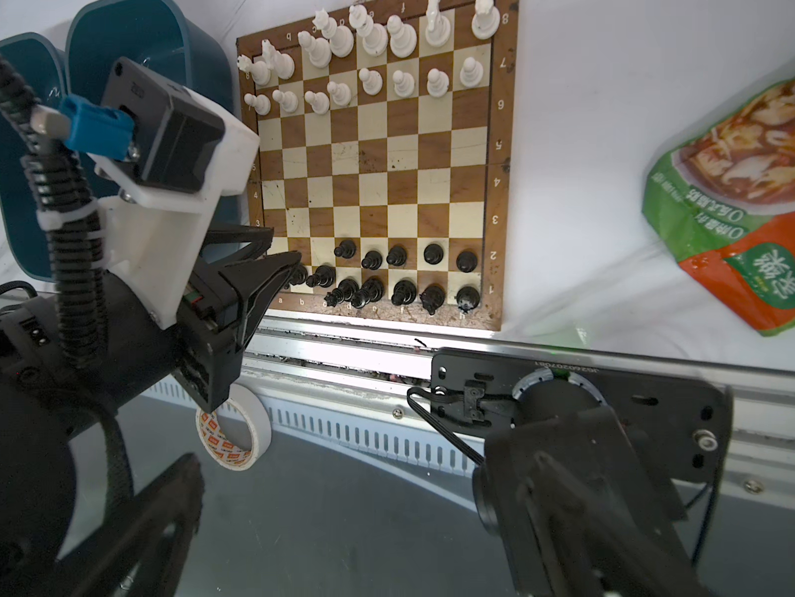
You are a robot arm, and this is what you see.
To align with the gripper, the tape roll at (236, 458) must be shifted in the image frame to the right.
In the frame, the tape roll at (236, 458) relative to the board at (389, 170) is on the left.
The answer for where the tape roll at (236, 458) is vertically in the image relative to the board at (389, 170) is down.
